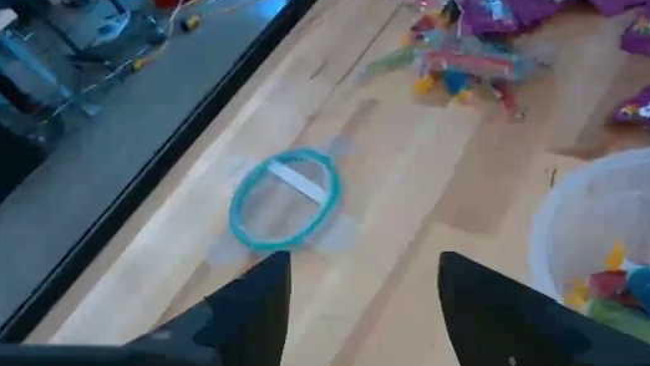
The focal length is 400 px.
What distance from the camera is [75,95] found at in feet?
7.56

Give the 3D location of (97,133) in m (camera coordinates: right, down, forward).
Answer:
(-1.221, -0.264, 2.147)

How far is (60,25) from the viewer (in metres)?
2.69

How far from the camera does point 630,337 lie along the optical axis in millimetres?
61

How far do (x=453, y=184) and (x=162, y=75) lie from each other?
229.3 centimetres

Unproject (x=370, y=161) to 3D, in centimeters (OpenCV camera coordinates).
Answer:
(3.9, -1.8, 34.7)

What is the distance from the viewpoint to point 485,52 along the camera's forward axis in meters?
0.36

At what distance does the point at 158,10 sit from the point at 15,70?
37.65 inches

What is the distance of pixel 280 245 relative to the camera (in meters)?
0.32

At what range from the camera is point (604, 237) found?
210mm

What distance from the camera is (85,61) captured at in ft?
8.13

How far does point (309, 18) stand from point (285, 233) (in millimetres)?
338

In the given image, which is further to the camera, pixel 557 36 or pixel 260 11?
pixel 260 11

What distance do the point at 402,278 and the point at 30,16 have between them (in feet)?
10.05

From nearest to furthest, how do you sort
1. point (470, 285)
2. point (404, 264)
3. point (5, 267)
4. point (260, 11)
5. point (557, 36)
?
point (470, 285)
point (404, 264)
point (557, 36)
point (5, 267)
point (260, 11)

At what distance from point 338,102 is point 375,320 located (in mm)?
229

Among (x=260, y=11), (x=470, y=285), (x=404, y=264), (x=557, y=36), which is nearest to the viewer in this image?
(x=470, y=285)

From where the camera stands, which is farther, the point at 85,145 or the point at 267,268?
the point at 85,145

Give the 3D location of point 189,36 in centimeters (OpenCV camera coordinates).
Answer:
(-81.6, -88.0, 245.1)

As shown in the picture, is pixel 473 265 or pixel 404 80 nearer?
pixel 473 265

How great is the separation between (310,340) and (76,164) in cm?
217.7

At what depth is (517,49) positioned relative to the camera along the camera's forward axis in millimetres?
360

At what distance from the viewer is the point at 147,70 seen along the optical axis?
2.39 meters
